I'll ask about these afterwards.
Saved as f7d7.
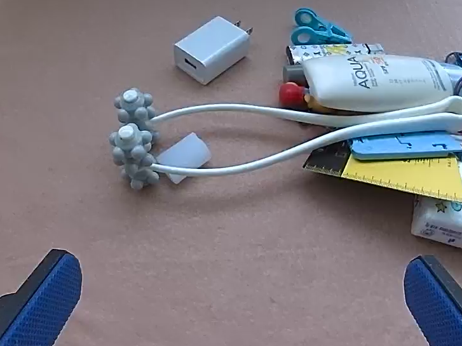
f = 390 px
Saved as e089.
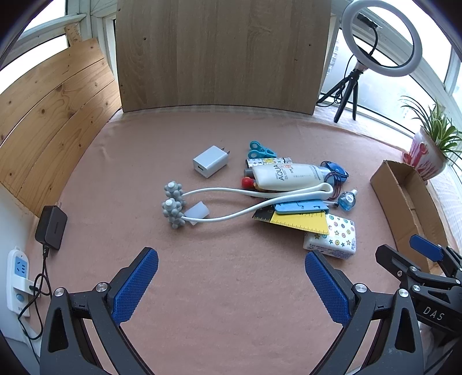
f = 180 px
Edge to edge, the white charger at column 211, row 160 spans 5.3 centimetres.
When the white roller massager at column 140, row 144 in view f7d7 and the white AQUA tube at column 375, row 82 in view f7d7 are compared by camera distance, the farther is the white AQUA tube.
